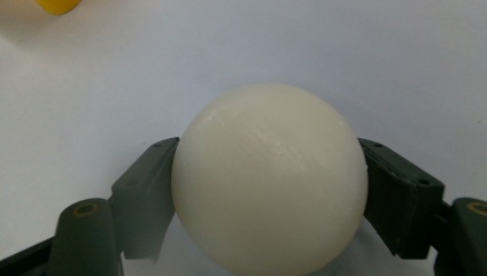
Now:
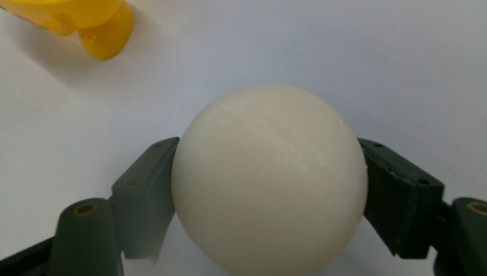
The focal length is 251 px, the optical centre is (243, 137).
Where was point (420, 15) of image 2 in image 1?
out of view
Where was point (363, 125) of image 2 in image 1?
[365, 73]
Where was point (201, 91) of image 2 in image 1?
[173, 44]
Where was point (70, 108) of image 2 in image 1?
[23, 72]
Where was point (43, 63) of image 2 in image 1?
out of view
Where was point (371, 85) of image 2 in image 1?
[374, 26]
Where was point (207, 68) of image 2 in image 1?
[179, 18]
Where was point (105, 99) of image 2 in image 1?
[62, 60]
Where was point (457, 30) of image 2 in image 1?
out of view
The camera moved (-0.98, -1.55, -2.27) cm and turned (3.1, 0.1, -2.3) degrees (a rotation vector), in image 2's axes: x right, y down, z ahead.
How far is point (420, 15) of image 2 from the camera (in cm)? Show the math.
In image 1: out of view, so can't triangulate
Depth by eye ≈ 16.4 cm
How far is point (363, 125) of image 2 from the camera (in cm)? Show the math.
In image 1: (365, 73)
Lens distortion: small
Without the rotation = (365, 73) rotated by (-3.1, -0.1, 2.3) degrees = (365, 92)
Shift in y = 92 − 125 = -33 px
Pixels from centre = 92 − 137 = -45 px
Depth = (focal length × move down − pixels from centre × move ahead) ÷ shift = (251 × (-1.55) − (-45) × (-2.27)) ÷ (-33) = (-389.05 − 102.15) ÷ (-33) = -491.2 ÷ (-33) = 14.9 cm
